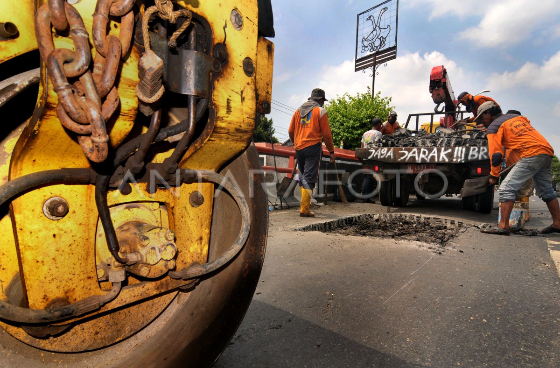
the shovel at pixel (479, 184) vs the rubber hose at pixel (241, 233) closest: rubber hose
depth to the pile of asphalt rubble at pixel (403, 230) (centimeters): 412.8
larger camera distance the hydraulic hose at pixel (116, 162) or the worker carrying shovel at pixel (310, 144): worker carrying shovel
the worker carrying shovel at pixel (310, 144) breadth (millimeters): 499
